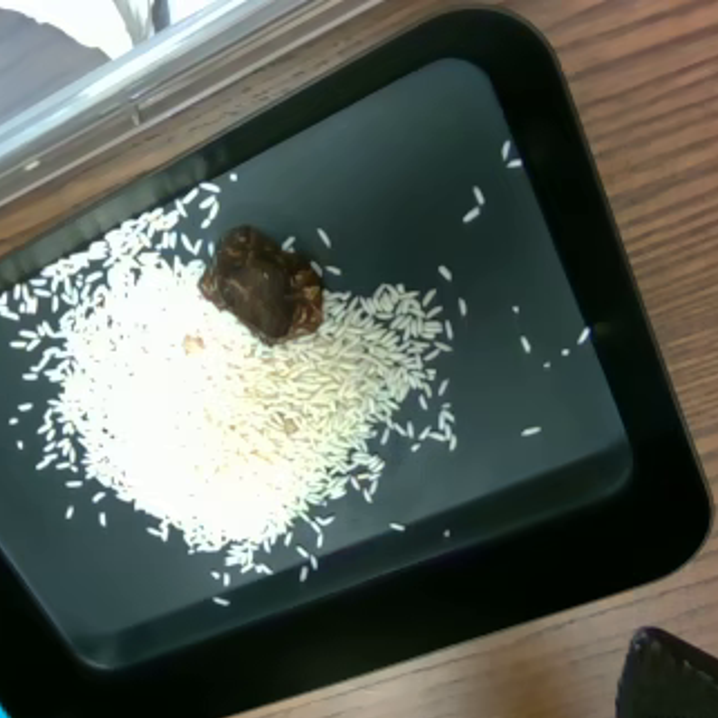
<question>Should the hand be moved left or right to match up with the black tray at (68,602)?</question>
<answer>With respect to the fingers, the black tray at (68,602) is located on the left.</answer>
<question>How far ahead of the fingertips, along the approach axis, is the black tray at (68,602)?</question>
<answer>In the gripper's forward direction, the gap from the tips to the black tray at (68,602) measures 18.0 centimetres.</answer>
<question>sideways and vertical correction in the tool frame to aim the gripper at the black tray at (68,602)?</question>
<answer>The sideways and vertical offset from the gripper's axis to the black tray at (68,602) is 8.9 centimetres left and 14.2 centimetres down.</answer>
